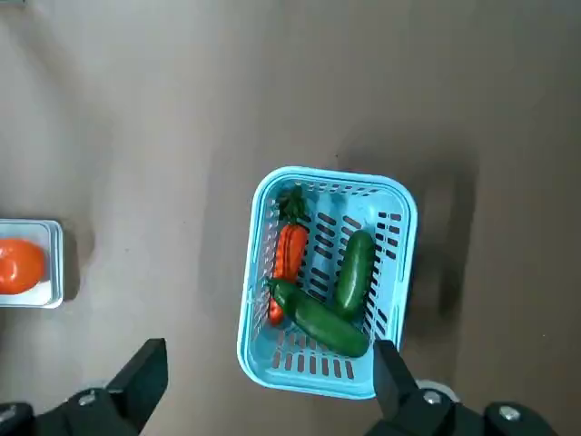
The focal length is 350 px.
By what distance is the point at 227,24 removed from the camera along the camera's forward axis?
0.571m

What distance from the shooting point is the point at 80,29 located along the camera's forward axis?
583 mm

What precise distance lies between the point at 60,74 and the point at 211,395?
603 mm

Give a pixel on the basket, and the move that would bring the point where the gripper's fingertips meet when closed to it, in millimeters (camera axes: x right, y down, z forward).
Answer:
(331,177), offset (56, -105, 264)

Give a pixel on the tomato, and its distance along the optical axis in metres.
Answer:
(21, 267), 0.515 metres

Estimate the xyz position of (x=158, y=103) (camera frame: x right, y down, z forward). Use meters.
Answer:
(-0.221, -0.194, 0.581)

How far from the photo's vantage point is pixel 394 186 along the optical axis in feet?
1.367

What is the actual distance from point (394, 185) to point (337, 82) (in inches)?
9.45

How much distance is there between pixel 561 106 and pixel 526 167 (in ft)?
0.352

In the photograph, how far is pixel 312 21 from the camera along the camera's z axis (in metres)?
0.564

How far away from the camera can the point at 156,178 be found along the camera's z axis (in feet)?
1.927

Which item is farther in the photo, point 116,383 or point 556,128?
point 556,128

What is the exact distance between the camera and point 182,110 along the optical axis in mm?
580

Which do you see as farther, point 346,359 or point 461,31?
point 461,31

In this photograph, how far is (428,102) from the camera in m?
0.560

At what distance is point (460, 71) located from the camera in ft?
1.822

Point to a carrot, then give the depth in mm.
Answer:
(289, 253), 540 mm

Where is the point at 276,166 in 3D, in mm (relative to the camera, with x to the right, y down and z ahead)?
(-25, -87, 577)

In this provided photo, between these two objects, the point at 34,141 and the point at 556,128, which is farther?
the point at 34,141

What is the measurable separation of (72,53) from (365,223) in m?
0.566
